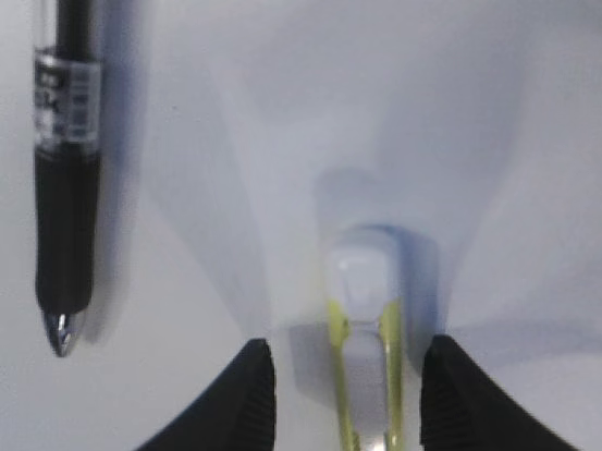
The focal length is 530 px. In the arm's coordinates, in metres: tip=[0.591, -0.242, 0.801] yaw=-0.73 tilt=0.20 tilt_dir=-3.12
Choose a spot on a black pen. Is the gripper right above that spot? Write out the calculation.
Black pen: pixel (69, 27)
Spot straight below the gripper: (345, 352)
Error right in the picture ≈ -0.049 m
Error up in the picture ≈ 0.068 m
Picture right, in the arm's axes = (cos(yaw), sin(yaw)) = (cos(-0.73), sin(-0.73)) = (0.745, -0.667)
Picture up, in the arm's axes = (-sin(yaw), cos(yaw)) = (0.667, 0.745)
Move = error right * picture right + error up * picture up = -0.049 * (0.745, -0.667) + 0.068 * (0.667, 0.745) = (0.009, 0.083) m
New position = tip + move = (0.591, -0.242) + (0.009, 0.083) = (0.600, -0.159) m
Length of the move = sqrt(0.009^2 + 0.083^2) = 0.083 m
Lined up (within 0.02 m)? 0.083 >= 0.02, so no
